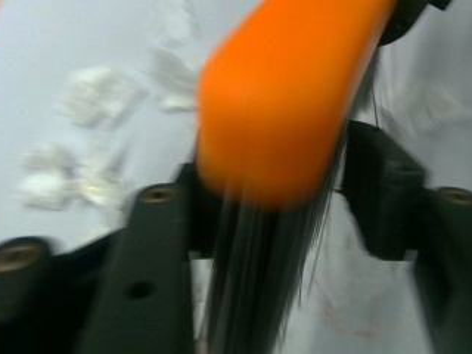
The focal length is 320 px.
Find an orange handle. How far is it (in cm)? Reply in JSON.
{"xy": [283, 71], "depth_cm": 6.7}
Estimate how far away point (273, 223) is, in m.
0.077
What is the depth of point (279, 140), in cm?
6.7
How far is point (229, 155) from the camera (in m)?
0.072
